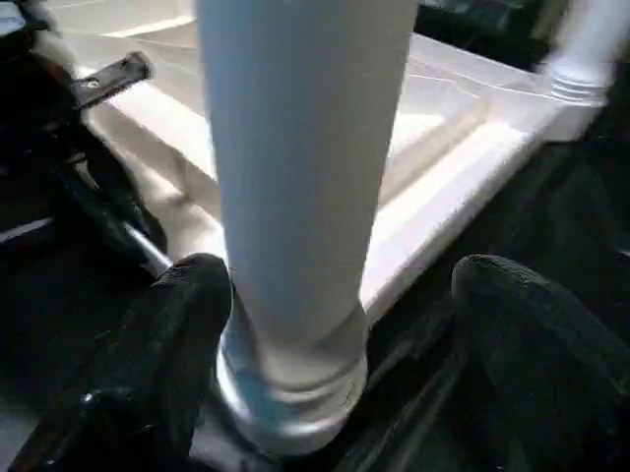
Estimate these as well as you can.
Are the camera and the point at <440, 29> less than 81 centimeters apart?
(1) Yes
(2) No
1
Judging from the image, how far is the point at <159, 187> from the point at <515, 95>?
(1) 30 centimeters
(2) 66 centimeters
1
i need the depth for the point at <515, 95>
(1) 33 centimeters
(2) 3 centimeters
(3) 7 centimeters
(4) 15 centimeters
1
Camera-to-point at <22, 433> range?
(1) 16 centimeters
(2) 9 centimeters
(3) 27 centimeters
1
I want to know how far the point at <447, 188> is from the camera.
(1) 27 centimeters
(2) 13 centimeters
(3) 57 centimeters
1
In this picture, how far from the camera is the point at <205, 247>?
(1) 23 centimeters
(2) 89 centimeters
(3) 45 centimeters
1
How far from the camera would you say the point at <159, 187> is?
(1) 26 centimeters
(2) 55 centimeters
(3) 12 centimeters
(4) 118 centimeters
1
